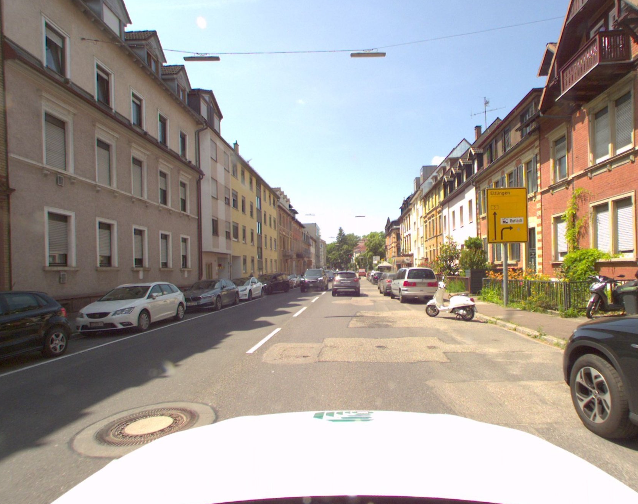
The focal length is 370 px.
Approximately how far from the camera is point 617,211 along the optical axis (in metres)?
11.7

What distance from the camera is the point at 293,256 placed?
57118 mm

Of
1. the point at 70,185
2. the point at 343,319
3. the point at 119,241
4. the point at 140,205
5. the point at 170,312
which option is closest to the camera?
the point at 343,319

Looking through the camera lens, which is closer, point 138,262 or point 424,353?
point 424,353

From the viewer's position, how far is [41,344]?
759cm

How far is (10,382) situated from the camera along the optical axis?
6.10 metres

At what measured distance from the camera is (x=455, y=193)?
30.7 m

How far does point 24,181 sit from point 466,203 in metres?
26.1

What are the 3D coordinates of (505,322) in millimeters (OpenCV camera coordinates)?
(5181, 1945, 9934)

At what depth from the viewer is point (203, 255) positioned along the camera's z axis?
25.5 meters

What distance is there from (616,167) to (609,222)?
1798mm

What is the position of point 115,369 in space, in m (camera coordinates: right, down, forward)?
(-3.53, 2.03, 6.53)

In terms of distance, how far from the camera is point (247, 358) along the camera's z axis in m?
6.80

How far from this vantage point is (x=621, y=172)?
11.5m

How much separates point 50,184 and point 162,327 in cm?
622

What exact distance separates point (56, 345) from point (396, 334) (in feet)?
24.4

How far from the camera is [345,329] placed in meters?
9.86

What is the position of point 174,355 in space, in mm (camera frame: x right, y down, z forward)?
(-2843, 2041, 7422)

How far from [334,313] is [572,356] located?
1063cm

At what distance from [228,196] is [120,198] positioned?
43.3 feet

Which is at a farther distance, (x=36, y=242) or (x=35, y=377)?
(x=36, y=242)

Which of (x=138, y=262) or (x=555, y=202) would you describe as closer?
(x=555, y=202)

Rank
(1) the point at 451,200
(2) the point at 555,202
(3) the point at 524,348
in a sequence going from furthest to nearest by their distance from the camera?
(1) the point at 451,200
(2) the point at 555,202
(3) the point at 524,348
